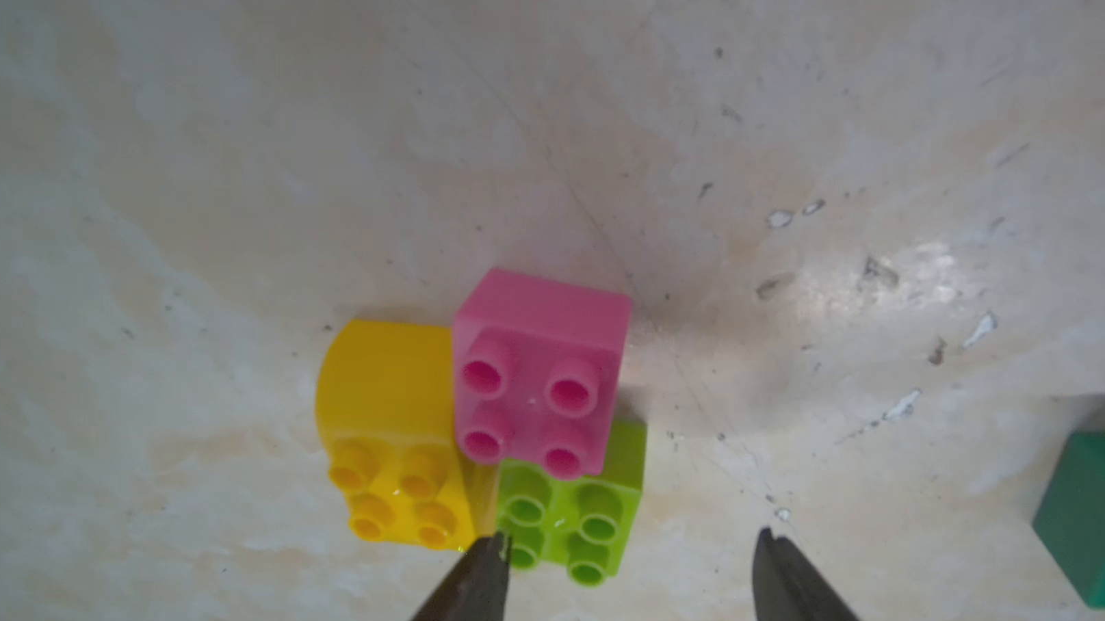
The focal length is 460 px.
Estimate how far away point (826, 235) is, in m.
0.084
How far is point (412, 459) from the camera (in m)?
0.100
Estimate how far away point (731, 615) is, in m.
0.145
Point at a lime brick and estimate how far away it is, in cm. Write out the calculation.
Pixel: (566, 508)
Endpoints: (499, 493), (639, 505)
Size in the image = sqrt((639 - 499)^2 + (505 - 493)^2) = 141 px
Real size: about 3.0 cm
Distance = focal length * real size / size in the image = 460 * 3.0 / 141 = 9.8 cm
